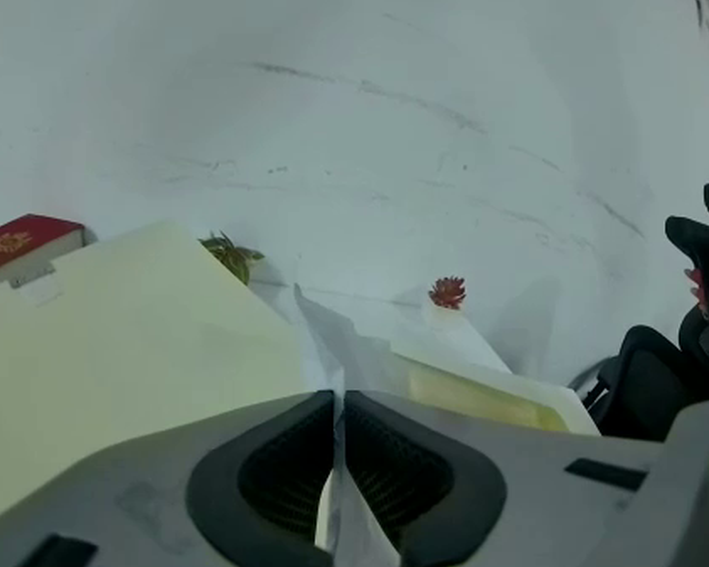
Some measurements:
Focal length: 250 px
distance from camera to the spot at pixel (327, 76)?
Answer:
26.3 centimeters
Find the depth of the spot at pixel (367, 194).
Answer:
34.7 centimeters
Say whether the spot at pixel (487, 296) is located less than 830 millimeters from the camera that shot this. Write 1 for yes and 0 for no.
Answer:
1
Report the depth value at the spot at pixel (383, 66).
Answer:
26.7 centimeters
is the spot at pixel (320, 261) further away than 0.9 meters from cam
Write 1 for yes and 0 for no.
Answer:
0
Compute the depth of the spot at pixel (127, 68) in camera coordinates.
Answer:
19.3 centimeters
